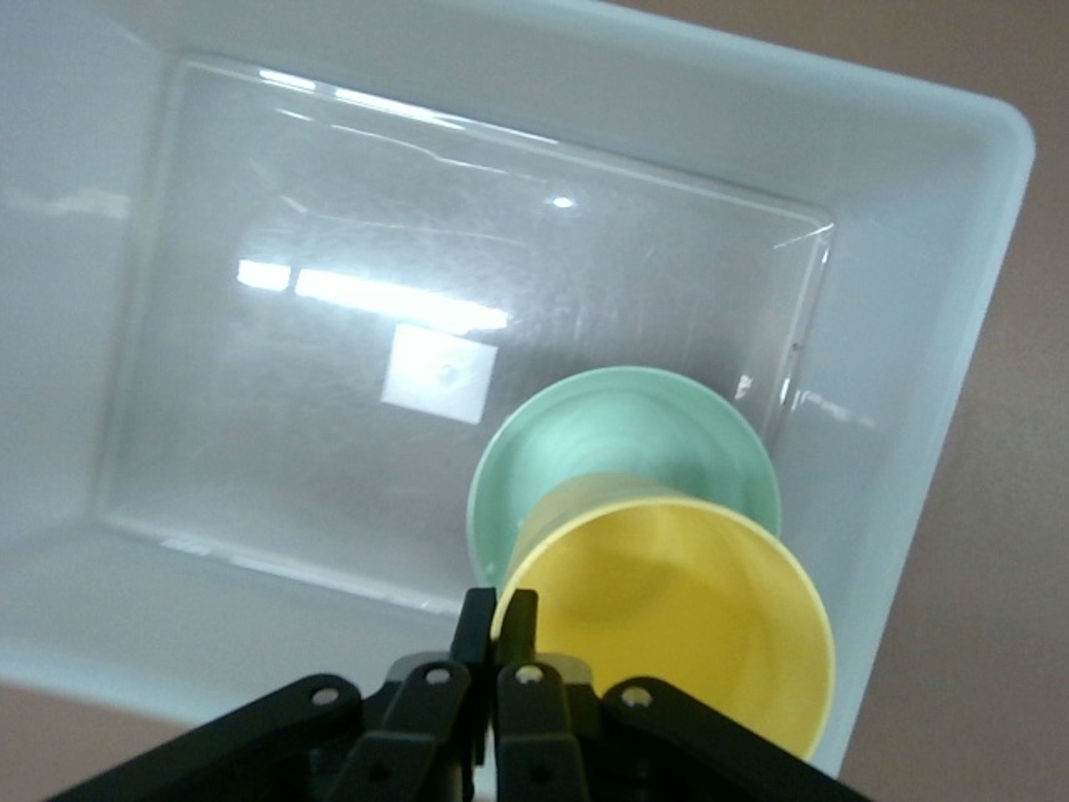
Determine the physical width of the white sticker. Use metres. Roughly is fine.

Somewhere near 0.05m.

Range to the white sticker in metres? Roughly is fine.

That's 0.29m.

